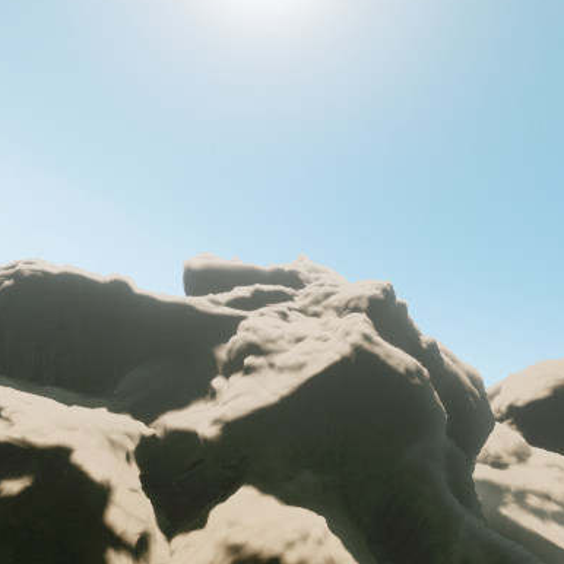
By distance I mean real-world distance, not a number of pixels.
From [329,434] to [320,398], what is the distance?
312cm

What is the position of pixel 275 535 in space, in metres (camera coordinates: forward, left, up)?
(25.66, 0.26, -14.43)

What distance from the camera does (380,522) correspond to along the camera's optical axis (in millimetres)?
35406

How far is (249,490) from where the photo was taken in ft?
98.5

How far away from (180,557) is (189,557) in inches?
25.3

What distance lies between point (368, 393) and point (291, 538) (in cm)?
1688

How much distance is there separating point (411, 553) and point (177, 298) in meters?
31.6

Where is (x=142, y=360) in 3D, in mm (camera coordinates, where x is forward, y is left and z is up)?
(48335, 13589, -8234)

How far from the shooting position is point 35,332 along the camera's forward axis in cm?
4700

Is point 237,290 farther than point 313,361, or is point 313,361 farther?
point 237,290

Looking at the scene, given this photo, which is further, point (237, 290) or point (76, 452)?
point (237, 290)

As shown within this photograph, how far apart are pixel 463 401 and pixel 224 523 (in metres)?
44.2

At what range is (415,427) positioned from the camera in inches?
1551

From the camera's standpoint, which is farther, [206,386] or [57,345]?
[57,345]

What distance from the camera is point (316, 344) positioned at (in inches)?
1722

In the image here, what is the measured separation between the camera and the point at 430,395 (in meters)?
42.4

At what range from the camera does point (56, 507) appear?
946 inches

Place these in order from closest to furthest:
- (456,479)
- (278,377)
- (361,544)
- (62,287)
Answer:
(361,544) → (278,377) → (62,287) → (456,479)

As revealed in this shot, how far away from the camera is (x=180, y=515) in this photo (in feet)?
105

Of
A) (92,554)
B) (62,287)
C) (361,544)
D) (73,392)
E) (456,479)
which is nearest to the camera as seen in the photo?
(92,554)

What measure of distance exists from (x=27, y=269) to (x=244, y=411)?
2847 cm

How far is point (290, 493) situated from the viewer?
31.2 m

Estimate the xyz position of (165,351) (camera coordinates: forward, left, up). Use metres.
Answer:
(47.85, 11.21, -7.31)
